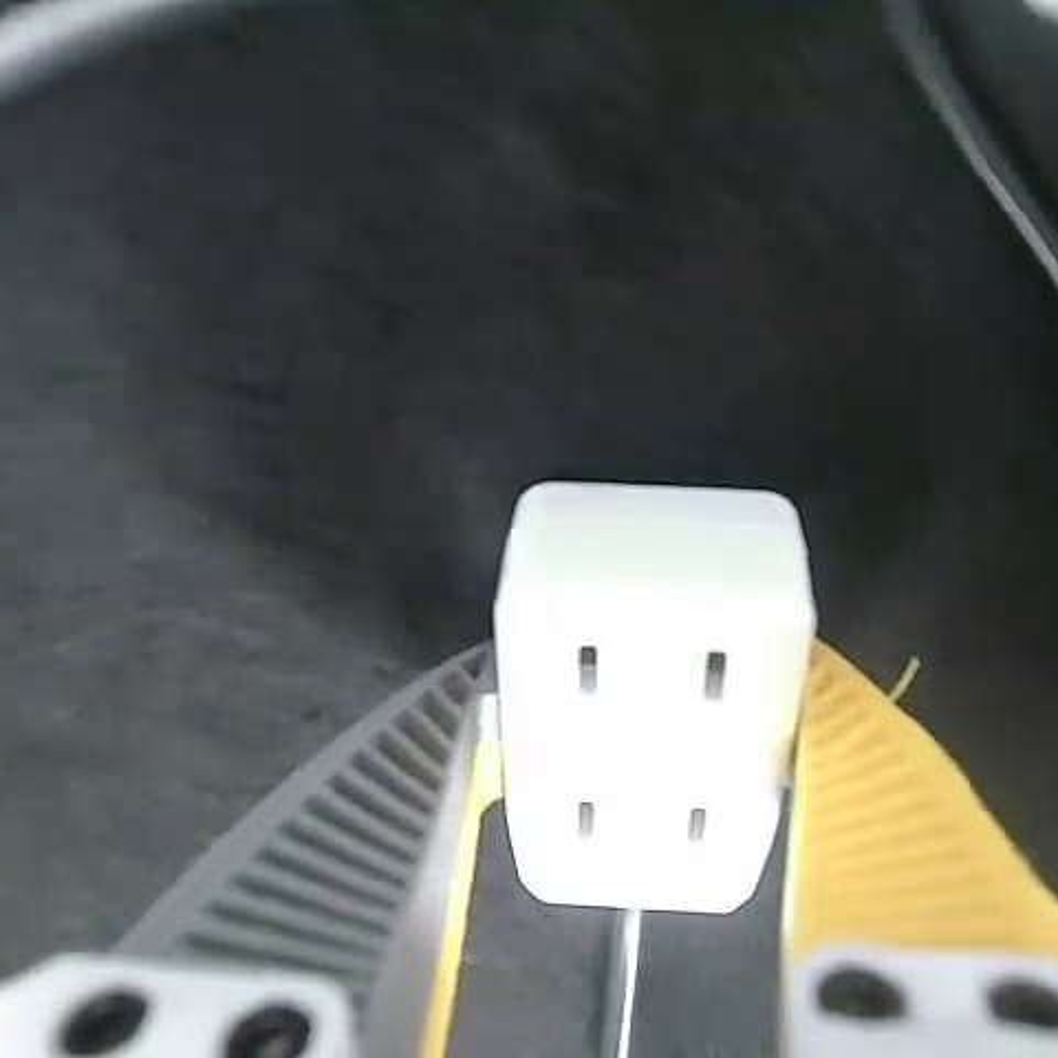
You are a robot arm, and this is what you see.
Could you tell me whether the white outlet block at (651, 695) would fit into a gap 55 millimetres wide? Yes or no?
Yes.

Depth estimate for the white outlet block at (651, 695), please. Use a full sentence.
Looking through the camera, the white outlet block at (651, 695) is about 0.105 metres away.

